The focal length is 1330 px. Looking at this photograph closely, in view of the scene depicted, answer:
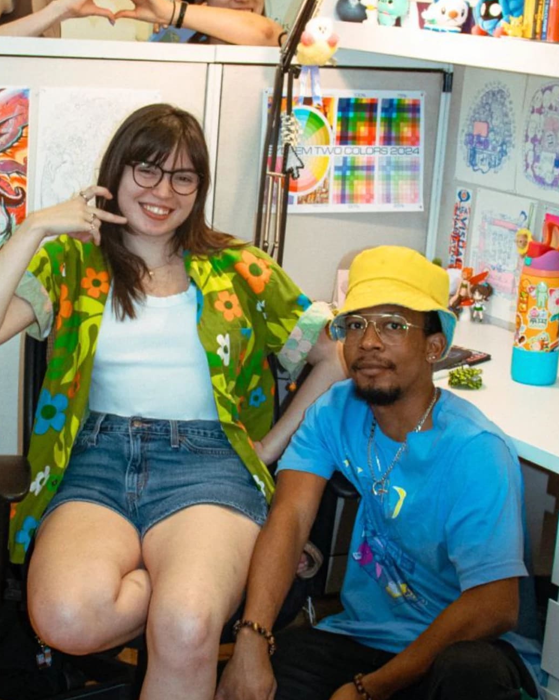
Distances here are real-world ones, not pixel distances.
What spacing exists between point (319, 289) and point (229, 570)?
36.9 inches

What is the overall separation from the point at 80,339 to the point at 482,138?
1078mm

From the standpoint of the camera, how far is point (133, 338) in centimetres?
223

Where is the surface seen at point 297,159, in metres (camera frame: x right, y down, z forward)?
(0.04, -0.39, 2.69)

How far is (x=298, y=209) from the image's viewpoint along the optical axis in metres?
2.75

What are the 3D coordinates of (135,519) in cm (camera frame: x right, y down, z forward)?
(-23, 27, 215)

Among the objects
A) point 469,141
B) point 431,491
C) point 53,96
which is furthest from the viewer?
point 469,141

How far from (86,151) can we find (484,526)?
104 centimetres

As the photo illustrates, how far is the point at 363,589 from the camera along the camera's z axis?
2.16 metres

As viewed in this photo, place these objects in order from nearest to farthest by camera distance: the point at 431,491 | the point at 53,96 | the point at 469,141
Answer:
the point at 431,491 → the point at 53,96 → the point at 469,141

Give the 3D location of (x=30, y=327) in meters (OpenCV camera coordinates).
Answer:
(-0.42, -0.04, 2.21)

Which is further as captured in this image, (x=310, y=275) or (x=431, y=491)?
(x=310, y=275)

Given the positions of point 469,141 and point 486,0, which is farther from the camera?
point 469,141

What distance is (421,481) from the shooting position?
205cm

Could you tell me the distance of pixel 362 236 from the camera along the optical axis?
2861 mm

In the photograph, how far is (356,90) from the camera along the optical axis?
277cm

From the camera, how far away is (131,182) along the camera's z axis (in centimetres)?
222

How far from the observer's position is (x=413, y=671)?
1985 millimetres

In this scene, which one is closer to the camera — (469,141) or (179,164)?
(179,164)

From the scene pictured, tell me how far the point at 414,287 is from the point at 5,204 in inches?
31.9

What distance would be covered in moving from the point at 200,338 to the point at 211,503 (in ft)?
0.94

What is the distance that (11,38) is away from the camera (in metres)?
2.36

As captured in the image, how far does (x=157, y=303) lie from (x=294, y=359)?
0.87 ft
